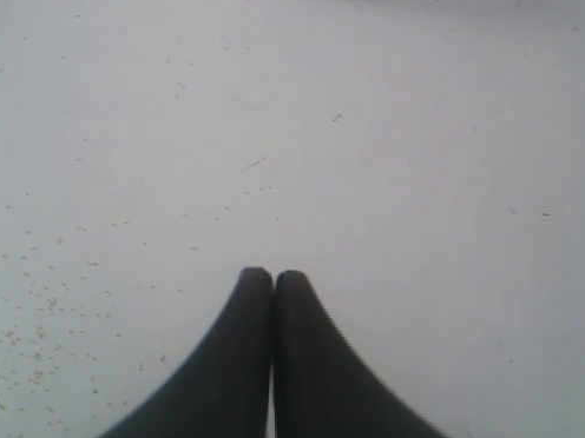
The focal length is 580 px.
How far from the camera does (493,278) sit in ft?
1.194

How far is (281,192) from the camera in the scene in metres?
0.374

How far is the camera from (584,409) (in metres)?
0.344

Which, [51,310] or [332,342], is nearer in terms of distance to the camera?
[332,342]

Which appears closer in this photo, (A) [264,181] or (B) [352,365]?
(B) [352,365]

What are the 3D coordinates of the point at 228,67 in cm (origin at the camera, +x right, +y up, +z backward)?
(-4.5, 10.5, -39.7)

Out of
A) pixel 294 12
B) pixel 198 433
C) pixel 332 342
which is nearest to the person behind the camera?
pixel 198 433

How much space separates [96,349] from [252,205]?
0.411ft

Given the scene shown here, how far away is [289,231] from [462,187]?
0.116 metres

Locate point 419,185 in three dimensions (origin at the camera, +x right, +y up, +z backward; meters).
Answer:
(0.082, 0.022, -0.379)

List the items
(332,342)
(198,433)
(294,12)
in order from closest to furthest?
1. (198,433)
2. (332,342)
3. (294,12)

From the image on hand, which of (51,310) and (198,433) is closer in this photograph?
(198,433)

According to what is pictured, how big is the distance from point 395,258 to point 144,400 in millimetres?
169

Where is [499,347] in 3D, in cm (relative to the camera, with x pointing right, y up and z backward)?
(12.0, -7.4, -35.2)

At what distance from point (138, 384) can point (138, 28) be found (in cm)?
23.6

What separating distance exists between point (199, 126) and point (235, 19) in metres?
0.088

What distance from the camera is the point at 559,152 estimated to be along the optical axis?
38.9cm

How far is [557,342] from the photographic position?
1.163ft

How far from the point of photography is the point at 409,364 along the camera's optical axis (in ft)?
1.142

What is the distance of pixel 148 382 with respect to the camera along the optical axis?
1.117ft

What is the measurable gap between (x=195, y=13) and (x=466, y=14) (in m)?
0.196

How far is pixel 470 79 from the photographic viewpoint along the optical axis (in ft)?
1.318

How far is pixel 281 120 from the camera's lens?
38.8cm
